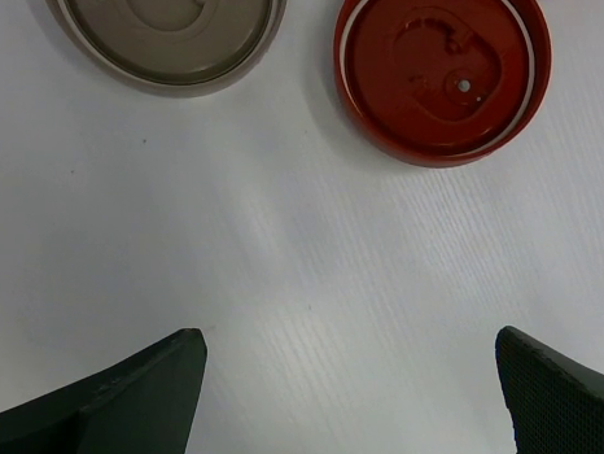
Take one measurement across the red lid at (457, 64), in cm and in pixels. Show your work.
Physical span: about 11.5 cm
Edges: (336, 64), (550, 64)
Span in the image = 550 - 336 = 214 px
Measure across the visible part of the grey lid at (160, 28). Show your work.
Physical span: about 10.0 cm
Edges: (69, 28), (275, 28)
Span in the image = 275 - 69 = 206 px
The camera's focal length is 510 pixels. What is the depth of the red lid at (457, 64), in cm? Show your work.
Depth = focal length * physical span / span in the image = 510 * 11.5 / 214 = 27.4 cm
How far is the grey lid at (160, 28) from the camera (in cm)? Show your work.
Depth = focal length * physical span / span in the image = 510 * 10.0 / 206 = 24.8 cm
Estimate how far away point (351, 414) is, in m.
0.31
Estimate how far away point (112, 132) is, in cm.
25.9
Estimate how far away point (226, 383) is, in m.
0.29
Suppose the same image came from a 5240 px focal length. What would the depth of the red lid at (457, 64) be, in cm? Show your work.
Depth = focal length * physical span / span in the image = 5240 * 11.5 / 214 = 281.6 cm
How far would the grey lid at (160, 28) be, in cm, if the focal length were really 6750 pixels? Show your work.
Depth = focal length * physical span / span in the image = 6750 * 10.0 / 206 = 327.7 cm
